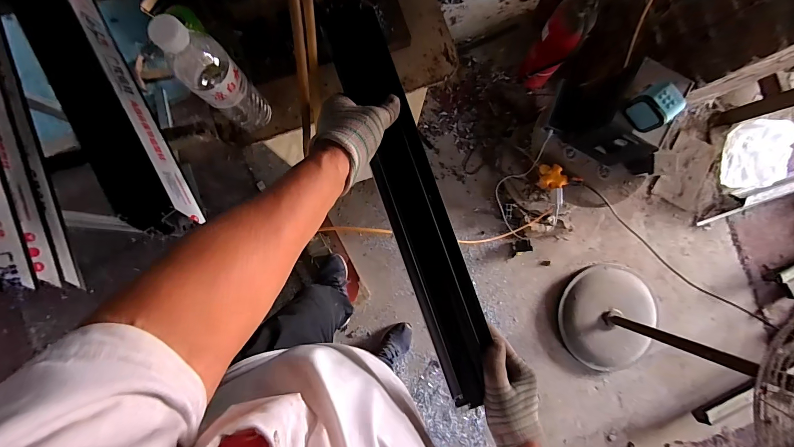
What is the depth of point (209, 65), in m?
0.406
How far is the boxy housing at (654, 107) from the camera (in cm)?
79.8
